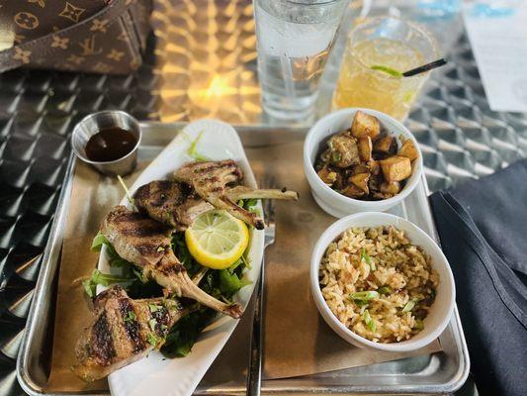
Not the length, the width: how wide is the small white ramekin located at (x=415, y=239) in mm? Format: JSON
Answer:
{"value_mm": 117}
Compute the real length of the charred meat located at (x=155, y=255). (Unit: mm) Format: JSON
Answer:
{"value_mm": 127}
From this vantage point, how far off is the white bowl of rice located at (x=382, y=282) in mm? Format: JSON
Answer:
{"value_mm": 468}
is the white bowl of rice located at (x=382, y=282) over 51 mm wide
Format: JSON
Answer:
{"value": true}
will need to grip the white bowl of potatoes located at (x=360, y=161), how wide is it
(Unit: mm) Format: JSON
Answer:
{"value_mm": 101}
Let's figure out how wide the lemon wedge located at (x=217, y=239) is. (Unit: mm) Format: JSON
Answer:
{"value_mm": 50}
